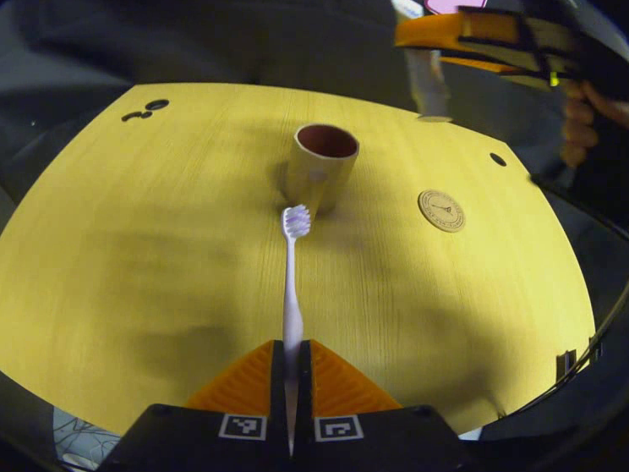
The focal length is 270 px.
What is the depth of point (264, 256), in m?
0.30
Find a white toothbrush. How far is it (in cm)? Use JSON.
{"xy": [290, 227], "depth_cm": 18.2}
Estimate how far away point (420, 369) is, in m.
0.23
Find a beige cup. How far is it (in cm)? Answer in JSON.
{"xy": [324, 145], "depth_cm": 33.9}
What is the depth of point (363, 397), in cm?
8.2
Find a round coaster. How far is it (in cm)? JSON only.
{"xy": [440, 209], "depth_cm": 38.9}
